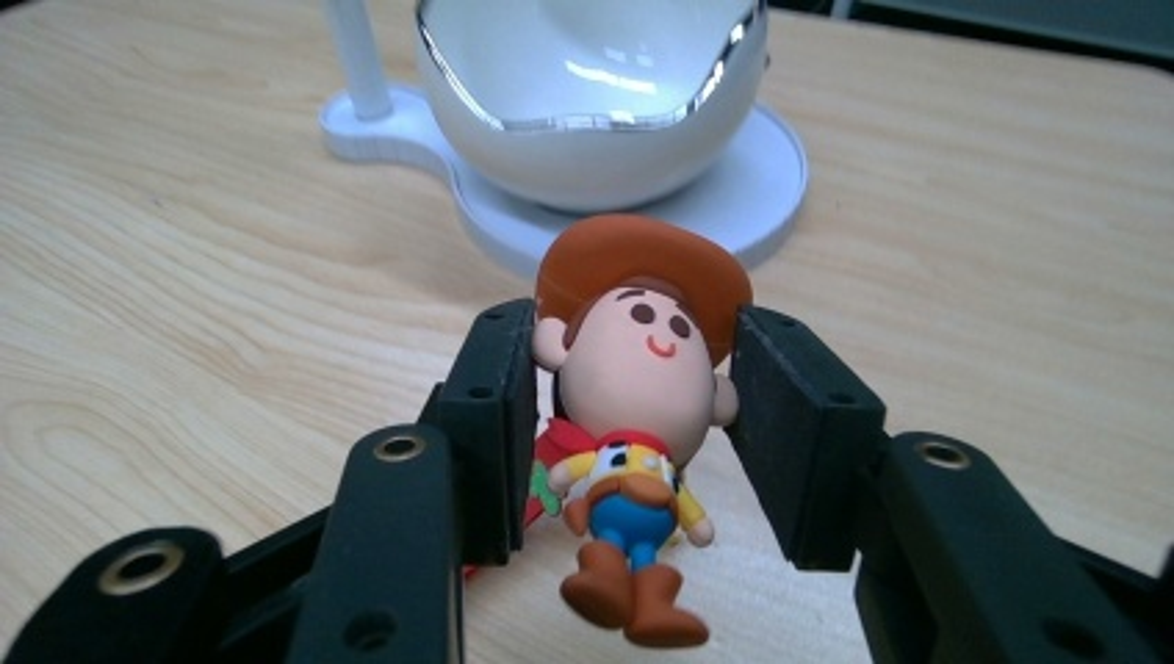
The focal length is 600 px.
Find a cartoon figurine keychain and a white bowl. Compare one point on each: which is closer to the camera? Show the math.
Cartoon figurine keychain: pixel (632, 419), depth ≈ 8.5 cm
White bowl: pixel (593, 92), depth ≈ 28.6 cm
Comparison: 8.5 < 28.6
Closer: cartoon figurine keychain
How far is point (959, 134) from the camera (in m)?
0.320
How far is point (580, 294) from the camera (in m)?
0.107
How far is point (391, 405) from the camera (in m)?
0.215
